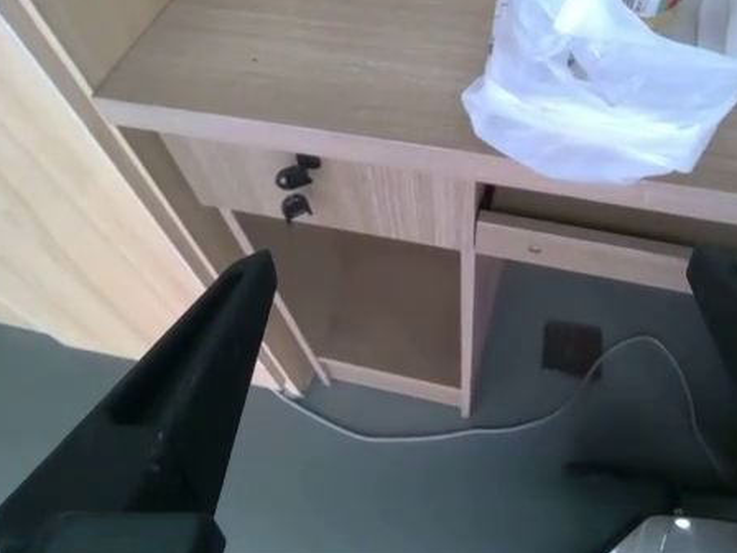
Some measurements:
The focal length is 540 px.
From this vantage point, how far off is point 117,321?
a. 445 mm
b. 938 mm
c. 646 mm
b
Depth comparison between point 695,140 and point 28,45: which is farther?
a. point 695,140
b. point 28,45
b
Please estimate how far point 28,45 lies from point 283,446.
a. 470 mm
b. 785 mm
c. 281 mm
b
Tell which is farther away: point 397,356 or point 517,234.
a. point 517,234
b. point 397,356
b
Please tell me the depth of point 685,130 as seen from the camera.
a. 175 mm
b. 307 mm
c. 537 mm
b
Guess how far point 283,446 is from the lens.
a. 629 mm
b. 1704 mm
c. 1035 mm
c
